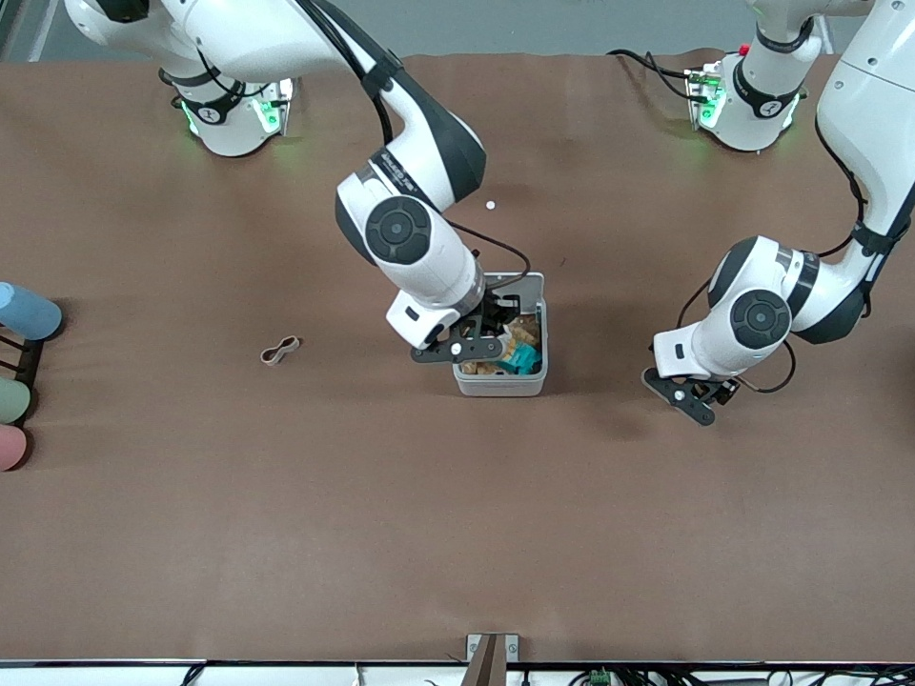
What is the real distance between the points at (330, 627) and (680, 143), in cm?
111.9
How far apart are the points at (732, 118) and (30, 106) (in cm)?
147.6
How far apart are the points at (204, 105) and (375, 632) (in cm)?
98.5
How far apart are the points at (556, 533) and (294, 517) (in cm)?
43.4
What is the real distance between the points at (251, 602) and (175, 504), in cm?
21.4
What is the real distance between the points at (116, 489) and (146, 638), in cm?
24.9
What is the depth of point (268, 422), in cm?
110.6
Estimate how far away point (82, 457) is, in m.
1.09
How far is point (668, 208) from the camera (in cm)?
123.8
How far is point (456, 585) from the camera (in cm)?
100.1
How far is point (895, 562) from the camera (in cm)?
99.9
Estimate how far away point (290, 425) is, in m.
1.10
